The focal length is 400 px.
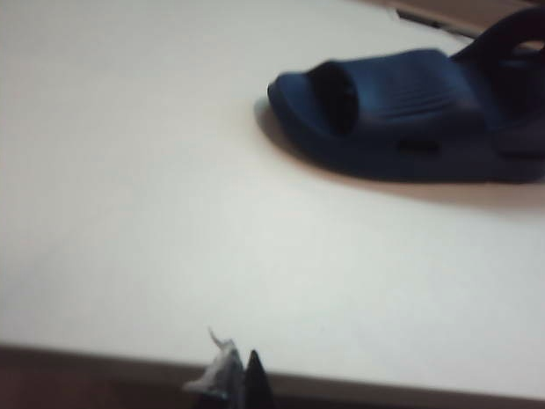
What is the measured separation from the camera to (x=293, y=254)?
0.787ft

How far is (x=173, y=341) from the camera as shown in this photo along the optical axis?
188 millimetres

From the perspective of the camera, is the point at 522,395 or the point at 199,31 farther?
the point at 199,31

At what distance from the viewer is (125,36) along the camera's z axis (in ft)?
1.217

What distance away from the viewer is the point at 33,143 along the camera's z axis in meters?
0.254

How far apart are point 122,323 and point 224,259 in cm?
6.2

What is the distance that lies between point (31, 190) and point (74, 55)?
0.502ft

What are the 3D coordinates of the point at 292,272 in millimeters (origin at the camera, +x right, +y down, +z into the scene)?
(11, 39, 231)

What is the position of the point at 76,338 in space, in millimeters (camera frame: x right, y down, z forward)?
(-87, 59, 180)

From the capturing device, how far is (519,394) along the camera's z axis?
0.683 feet

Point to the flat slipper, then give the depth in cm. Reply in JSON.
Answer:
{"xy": [406, 113], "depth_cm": 29.8}

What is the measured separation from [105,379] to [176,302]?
0.045 meters

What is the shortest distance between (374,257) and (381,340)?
58 millimetres

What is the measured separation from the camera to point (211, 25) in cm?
43.1

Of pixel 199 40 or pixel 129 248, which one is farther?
pixel 199 40

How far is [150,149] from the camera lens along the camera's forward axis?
0.902 feet

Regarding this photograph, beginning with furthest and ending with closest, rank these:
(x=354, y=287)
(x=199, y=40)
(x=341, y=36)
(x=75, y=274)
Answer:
1. (x=341, y=36)
2. (x=199, y=40)
3. (x=354, y=287)
4. (x=75, y=274)

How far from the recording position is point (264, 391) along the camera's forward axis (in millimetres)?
81
